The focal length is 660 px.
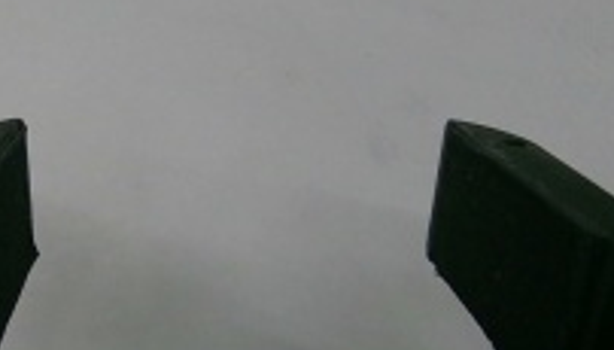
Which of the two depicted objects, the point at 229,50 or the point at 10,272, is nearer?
the point at 10,272

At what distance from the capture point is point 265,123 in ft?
0.523

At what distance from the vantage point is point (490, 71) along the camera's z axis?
0.182m

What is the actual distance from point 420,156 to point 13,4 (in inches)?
4.62

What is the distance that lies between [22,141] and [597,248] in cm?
7.1

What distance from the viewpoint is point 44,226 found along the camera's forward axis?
0.133 metres

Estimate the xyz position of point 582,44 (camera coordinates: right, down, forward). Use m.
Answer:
(0.072, -0.036, 0.193)

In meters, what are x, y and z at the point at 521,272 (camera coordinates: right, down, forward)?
(0.025, 0.011, 0.085)

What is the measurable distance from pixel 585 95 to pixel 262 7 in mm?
85

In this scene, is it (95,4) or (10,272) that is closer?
(10,272)

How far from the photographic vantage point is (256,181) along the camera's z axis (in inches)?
5.84

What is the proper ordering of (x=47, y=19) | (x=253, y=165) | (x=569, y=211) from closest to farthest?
(x=569, y=211) < (x=253, y=165) < (x=47, y=19)

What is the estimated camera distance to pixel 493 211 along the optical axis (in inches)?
3.54

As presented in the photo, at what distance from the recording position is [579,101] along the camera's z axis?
0.179 m

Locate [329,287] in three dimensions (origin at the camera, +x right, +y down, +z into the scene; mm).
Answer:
(4, 22, 135)

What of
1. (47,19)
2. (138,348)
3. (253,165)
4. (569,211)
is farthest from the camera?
(47,19)

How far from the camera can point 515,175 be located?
86 millimetres

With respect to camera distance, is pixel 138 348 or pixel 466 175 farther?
pixel 138 348

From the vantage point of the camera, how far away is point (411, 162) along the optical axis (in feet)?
0.519

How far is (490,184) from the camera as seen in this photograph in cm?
9.1

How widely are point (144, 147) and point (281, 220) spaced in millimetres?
36

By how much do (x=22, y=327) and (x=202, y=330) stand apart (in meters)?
0.034

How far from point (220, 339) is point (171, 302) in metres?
0.012
